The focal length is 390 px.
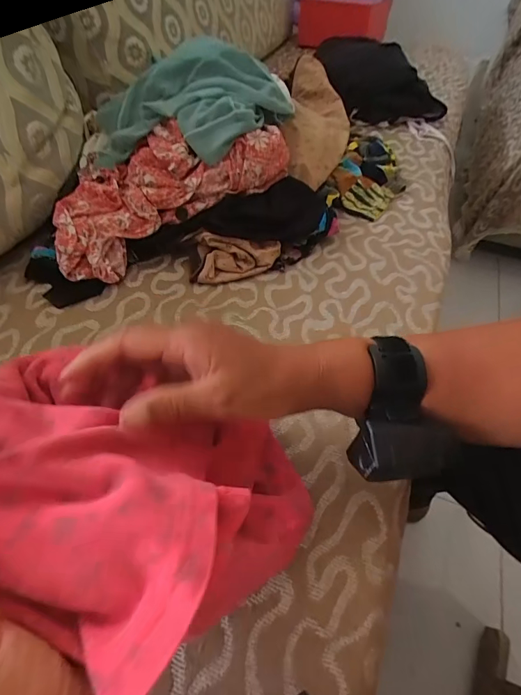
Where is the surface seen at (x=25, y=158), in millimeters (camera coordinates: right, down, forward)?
(-290, -234, 483)

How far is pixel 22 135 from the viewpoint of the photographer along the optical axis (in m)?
0.48

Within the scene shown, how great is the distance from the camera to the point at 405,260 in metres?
0.54

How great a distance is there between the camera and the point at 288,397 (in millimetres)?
250

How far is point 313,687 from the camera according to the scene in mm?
251

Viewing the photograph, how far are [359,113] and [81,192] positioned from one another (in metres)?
0.56

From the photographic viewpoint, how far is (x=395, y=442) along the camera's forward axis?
0.25 meters

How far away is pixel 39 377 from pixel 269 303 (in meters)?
0.26

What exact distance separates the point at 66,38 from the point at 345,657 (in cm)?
87.4

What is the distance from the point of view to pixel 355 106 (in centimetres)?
73.9

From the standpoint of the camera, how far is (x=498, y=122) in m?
1.12

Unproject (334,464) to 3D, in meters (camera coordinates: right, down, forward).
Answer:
(0.065, 0.102, 0.342)

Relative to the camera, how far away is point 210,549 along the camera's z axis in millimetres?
181

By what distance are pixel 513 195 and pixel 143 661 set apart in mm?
1171

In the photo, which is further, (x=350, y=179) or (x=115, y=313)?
(x=350, y=179)

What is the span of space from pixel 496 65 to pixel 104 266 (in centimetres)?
141.5

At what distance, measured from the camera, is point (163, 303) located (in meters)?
0.46

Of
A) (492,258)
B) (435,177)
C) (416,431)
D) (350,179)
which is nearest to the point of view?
(416,431)

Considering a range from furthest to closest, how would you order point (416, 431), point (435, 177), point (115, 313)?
point (435, 177) → point (115, 313) → point (416, 431)

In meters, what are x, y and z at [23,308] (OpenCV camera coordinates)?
(-0.272, -0.045, 0.448)

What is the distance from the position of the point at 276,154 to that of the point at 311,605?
48.8 cm

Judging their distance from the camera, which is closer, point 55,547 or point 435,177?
point 55,547

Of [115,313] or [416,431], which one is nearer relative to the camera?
[416,431]
